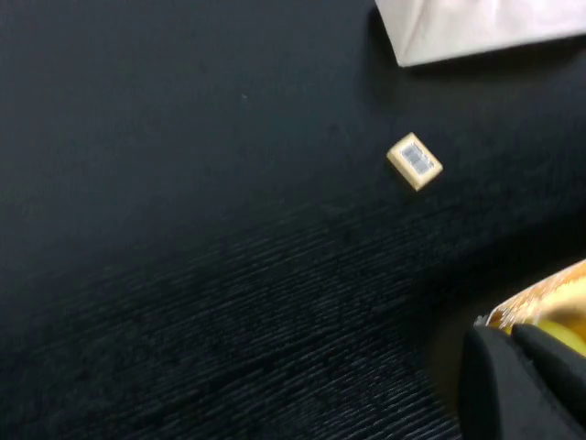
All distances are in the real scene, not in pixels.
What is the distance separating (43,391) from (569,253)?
1.142 feet

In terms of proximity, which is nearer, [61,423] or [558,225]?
[61,423]

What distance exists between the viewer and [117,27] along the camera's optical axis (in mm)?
411

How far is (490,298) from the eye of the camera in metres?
0.366

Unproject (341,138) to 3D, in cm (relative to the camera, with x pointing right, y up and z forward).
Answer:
(3.8, 6.3, 39.5)

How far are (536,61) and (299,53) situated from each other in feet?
0.595

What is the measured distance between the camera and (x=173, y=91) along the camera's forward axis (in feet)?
1.304

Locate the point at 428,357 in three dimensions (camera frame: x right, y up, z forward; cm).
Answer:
(8.8, -8.2, 35.1)

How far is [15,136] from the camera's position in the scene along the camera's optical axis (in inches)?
14.84

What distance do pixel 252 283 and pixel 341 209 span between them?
0.080m

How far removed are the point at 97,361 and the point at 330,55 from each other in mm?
269

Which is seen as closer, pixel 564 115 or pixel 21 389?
pixel 21 389

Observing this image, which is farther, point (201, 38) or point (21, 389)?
point (201, 38)

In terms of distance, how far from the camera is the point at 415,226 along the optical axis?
0.378m

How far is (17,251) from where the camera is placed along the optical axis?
1.156 feet

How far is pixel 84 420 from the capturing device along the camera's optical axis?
325 millimetres

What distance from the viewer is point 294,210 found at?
37.5 centimetres

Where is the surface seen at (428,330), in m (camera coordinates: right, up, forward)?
(0.089, -0.066, 0.356)

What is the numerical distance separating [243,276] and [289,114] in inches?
4.89

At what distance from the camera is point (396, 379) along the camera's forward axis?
34.5 cm

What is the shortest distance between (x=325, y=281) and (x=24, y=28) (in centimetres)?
28.4
